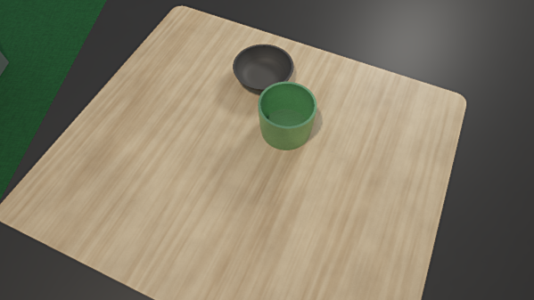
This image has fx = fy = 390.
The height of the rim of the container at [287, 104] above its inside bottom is 4.6 cm.
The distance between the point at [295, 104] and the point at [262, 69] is 8.0 cm.
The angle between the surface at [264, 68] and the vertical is 89°.
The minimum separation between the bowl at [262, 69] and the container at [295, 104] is 1.7 cm.
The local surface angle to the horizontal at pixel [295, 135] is 88°.
